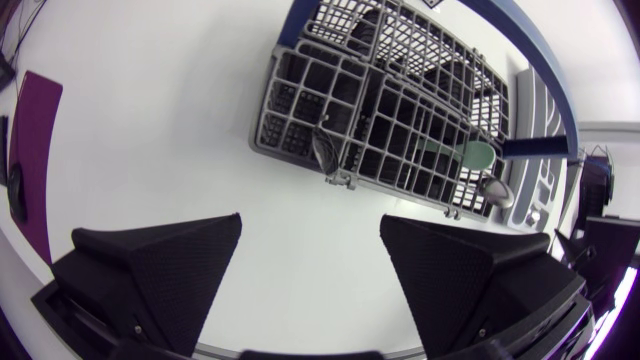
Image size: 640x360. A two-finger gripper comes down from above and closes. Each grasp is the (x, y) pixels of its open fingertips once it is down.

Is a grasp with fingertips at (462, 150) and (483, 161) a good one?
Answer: Yes

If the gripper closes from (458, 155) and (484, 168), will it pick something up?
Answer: Yes

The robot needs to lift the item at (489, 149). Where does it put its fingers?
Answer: [[471, 196], [472, 115]]

